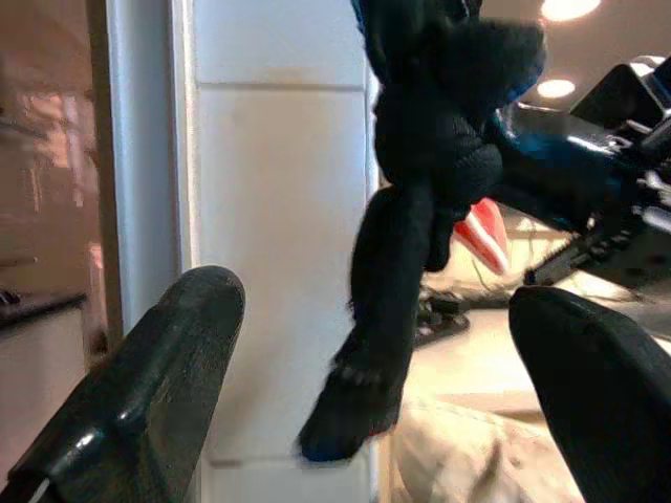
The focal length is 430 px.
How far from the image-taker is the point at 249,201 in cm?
32.3

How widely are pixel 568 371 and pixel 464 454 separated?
302 millimetres

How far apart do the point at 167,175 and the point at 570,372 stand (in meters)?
0.294

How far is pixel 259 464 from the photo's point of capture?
0.348 metres

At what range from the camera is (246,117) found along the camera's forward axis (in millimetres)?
314

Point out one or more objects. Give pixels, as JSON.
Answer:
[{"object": "hanging sock", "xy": [405, 261]}]

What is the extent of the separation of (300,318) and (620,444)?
28.5 cm

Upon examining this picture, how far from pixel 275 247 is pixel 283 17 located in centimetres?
16.9

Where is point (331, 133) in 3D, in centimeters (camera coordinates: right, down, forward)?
(-0.6, -9.2, 32.6)

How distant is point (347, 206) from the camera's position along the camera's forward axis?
1.109 feet

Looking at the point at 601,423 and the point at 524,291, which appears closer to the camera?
the point at 601,423

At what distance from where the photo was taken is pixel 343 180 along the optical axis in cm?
33.4

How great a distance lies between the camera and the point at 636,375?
0.065 metres

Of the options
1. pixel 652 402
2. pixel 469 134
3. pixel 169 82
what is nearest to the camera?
pixel 652 402

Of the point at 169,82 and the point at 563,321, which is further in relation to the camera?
the point at 169,82

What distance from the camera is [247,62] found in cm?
30.8

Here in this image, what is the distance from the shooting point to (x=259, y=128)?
31.7 cm

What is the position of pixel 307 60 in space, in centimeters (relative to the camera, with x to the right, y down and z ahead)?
(-2.4, -14.3, 31.4)
